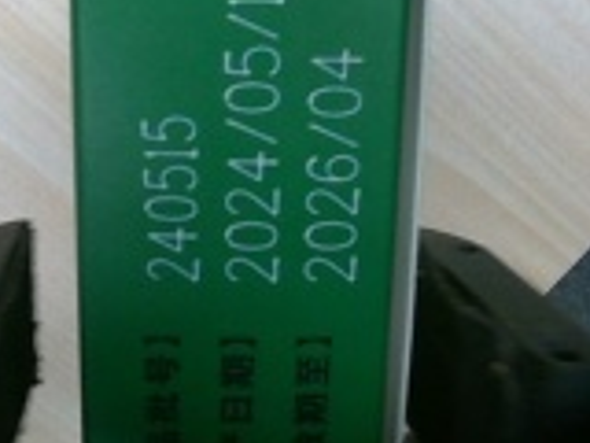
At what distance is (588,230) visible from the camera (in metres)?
0.231

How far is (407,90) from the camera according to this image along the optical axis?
0.254 ft

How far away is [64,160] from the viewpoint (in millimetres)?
200

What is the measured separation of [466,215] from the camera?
0.224m

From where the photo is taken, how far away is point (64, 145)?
199 millimetres

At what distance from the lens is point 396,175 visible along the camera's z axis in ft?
0.251

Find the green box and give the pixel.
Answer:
(245, 219)

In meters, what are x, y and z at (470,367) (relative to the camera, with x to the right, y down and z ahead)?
(0.017, 0.015, 0.085)

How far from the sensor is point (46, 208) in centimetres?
20.1

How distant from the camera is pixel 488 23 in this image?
0.214m

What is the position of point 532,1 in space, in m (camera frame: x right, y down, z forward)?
(0.058, -0.055, 0.215)

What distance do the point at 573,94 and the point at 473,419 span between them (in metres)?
0.156
